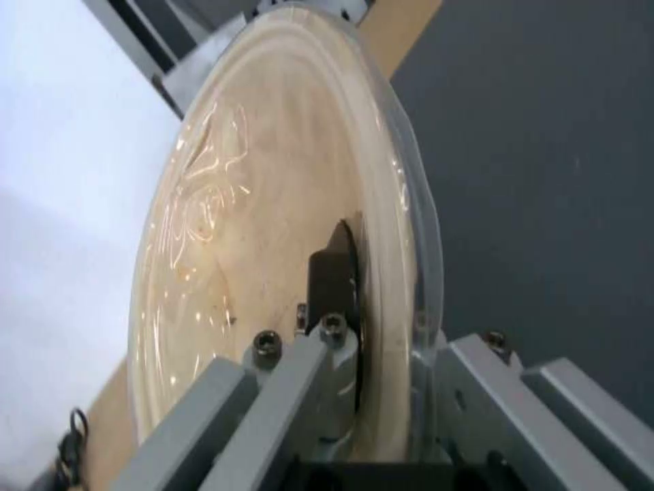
point 52,337 distance to camera: 0.531 metres
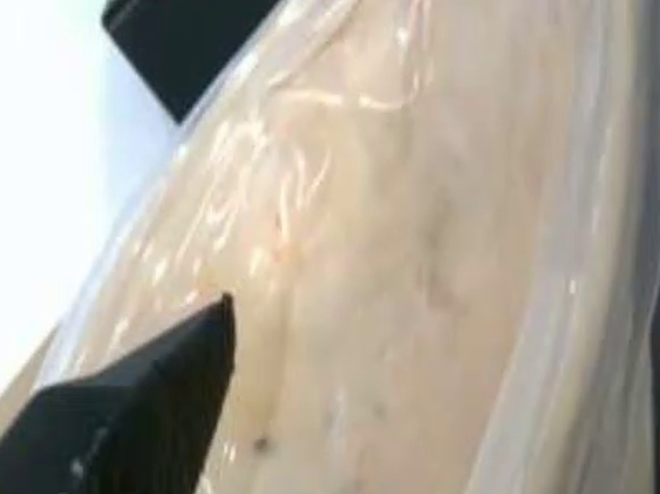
point 151,83 distance to camera: 0.440 metres
